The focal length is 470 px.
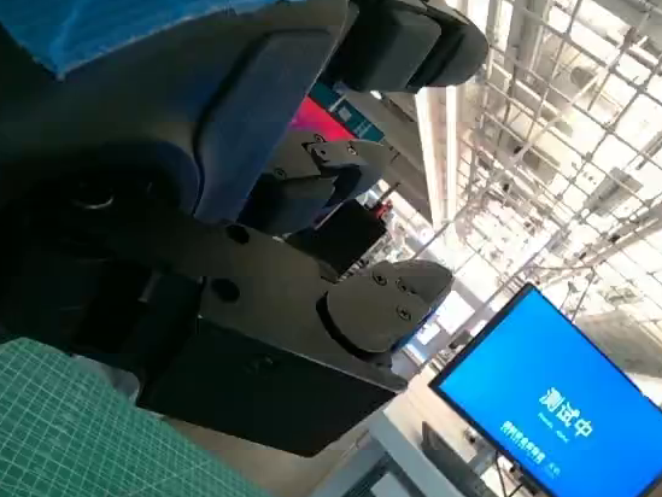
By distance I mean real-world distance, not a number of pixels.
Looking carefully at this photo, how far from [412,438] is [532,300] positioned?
1.366 ft

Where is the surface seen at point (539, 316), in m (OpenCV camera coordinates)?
(0.481, 0.157, 1.091)

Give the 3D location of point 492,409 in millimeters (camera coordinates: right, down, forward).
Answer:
(362, 361, 1062)

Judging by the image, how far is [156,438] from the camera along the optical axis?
0.42m

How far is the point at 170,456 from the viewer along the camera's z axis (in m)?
0.42

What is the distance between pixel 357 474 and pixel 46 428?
792mm

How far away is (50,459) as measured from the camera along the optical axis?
1.038 ft

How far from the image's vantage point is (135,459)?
0.38 m

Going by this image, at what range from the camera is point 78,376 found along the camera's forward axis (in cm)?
40.2

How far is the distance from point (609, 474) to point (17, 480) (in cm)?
115.8

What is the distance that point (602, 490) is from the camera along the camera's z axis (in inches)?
40.78

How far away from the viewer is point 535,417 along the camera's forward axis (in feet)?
3.49

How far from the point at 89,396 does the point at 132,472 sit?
0.245ft

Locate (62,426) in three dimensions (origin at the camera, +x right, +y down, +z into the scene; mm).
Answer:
(-198, 131, 346)

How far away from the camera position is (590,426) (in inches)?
41.71

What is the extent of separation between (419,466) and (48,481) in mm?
786

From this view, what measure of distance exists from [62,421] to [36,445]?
0.04 metres

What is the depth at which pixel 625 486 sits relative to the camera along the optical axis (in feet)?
3.39
